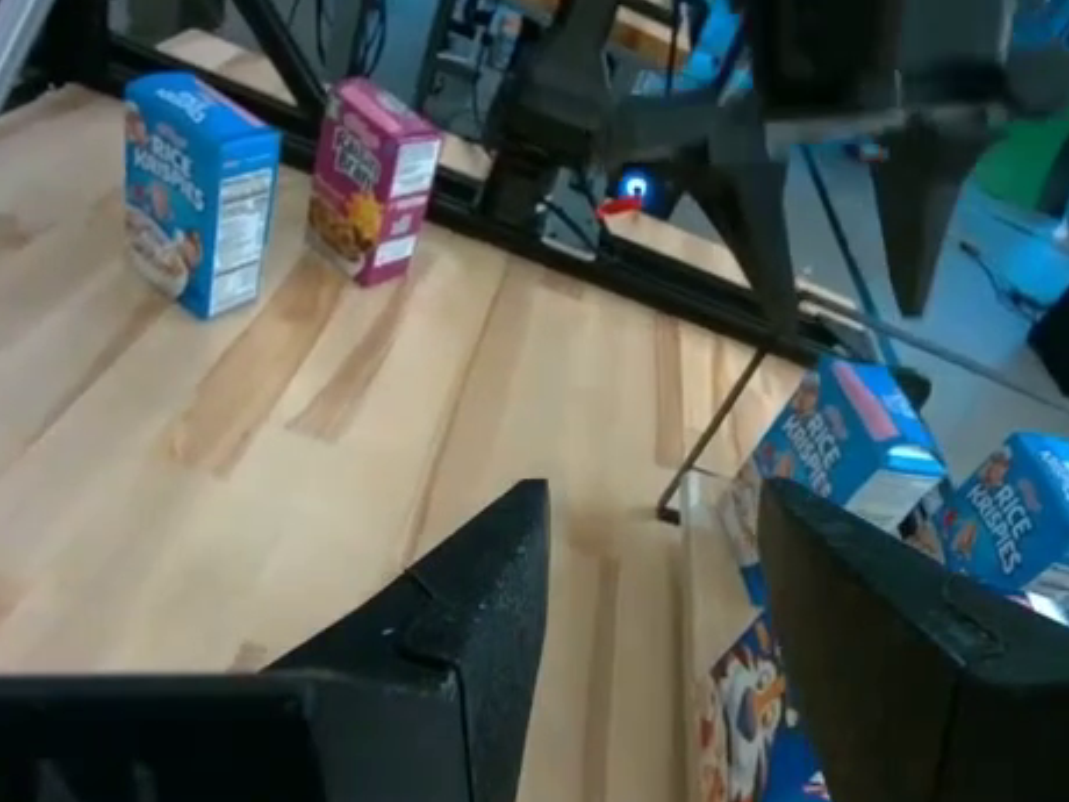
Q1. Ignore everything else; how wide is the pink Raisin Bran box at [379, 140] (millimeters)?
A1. Around 83 mm across.

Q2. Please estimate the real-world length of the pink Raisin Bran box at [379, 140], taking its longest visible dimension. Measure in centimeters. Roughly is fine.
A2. I'd put the pink Raisin Bran box at [379, 140] at 12 cm.

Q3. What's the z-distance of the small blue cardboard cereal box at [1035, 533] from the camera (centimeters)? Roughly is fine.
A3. The camera is 37 cm from the small blue cardboard cereal box at [1035, 533].

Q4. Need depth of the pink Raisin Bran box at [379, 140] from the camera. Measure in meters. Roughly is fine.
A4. The pink Raisin Bran box at [379, 140] sits about 0.49 m away.

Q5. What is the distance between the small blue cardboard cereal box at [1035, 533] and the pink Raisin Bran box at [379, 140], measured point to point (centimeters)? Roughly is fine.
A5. 44 cm or so.

